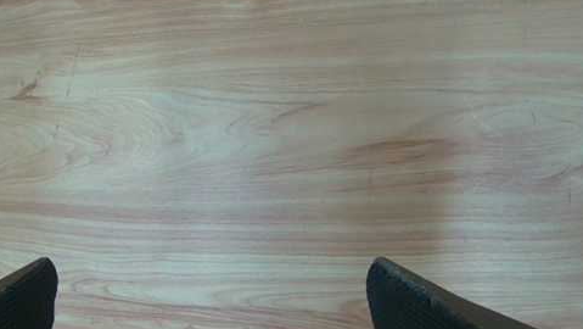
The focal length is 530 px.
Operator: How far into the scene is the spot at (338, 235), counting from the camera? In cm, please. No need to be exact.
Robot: ~29 centimetres
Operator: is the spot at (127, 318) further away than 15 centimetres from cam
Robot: yes
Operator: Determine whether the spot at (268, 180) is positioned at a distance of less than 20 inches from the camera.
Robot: yes
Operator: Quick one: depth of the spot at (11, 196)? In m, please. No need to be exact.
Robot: ~0.33 metres
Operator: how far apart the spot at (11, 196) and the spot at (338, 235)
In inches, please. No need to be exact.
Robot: ~9 inches
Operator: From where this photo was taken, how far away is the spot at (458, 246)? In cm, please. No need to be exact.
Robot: ~28 centimetres
